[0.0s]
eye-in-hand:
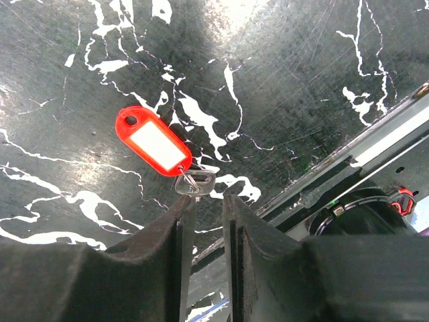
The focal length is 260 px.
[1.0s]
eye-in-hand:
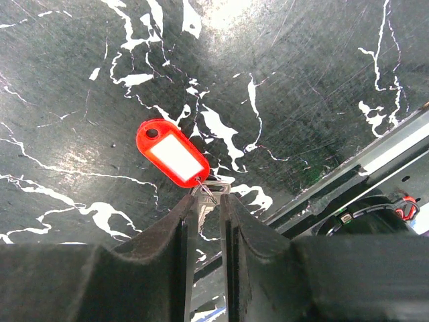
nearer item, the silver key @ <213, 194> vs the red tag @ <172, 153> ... red tag
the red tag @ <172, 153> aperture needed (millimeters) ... 23
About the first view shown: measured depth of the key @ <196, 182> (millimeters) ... 164
